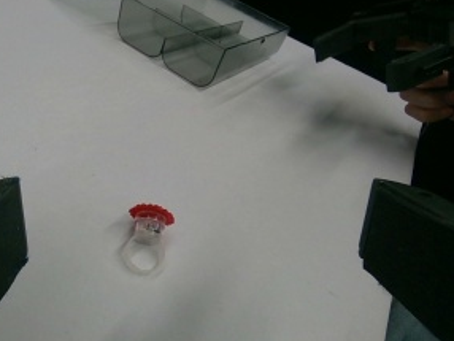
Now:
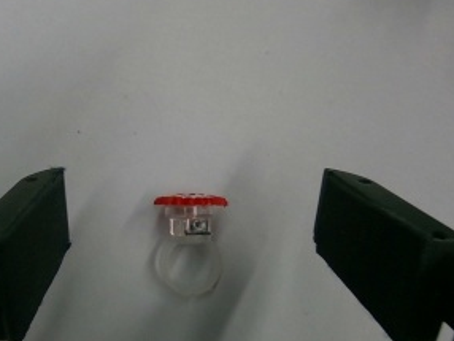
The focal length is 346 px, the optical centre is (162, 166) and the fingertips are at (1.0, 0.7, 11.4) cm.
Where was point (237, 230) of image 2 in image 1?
[182, 250]
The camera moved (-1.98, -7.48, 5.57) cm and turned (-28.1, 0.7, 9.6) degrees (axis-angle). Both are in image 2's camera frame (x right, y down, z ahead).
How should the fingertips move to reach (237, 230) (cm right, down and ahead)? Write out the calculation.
Match in image 1: (182, 250)
Lens distortion: small
Corrected for the turn = (182, 250) rotated by (28.1, -0.7, -9.6) degrees = (177, 73)
Shift in y = 73 - 230 = -157 px
Pixels from centre = 73 - 166 = -93 px
Depth = (focal length × move down - pixels from centre × move ahead) / shift = (346 × (-7.48) - (-93) × 5.57) / (-157) = (-2588.08 - (-518.01)) / (-157) = -2070.07 / (-157) = 13.2 cm
Right of the camera = (x - centre x) × depth / focal length = (237 - 162) × 13.2 / 346 = 2.9 cm
Down from the camera = (y - centre y) × depth / focal length = (230 - 166) × 13.2 / 346 = 2.4 cm
From the fingertips = (right, down, depth) - fingertips = (2.9, 2.4, 13.2) - (1.0, 0.7, 11.4) = (1.9, 1.7, 1.8) cm
Between the fingers? no
